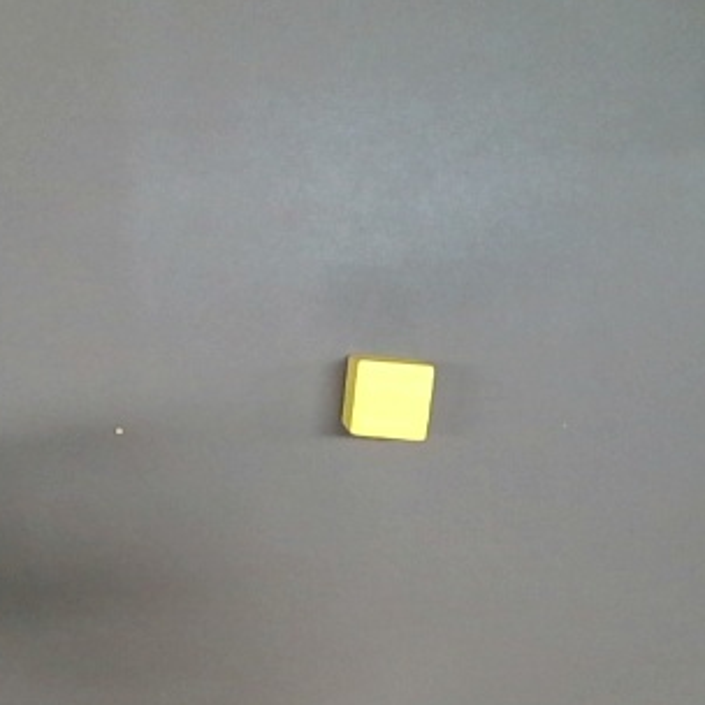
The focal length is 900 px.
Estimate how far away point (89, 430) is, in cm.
63.3
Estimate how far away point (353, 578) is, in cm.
65.6
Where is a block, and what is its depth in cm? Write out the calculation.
Position in the image: (393, 400)
Endpoints: (342, 394), (429, 403)
Size in pixels = √((429 - 342)² + (403 - 394)²) = 87 px
True size ≈ 5.8 cm
Distance from the camera = focal length × true size / size in pixels = 900 × 5.8 / 87 = 60.0 cm
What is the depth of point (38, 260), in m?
0.609
